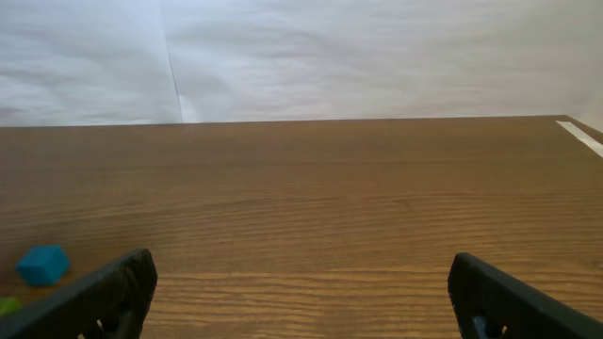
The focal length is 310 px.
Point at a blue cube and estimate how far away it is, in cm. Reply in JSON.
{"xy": [42, 266], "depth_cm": 29.1}
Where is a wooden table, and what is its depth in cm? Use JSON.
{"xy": [358, 197], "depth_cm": 41.9}
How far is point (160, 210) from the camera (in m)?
0.400
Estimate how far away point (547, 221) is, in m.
0.372
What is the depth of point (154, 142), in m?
0.563
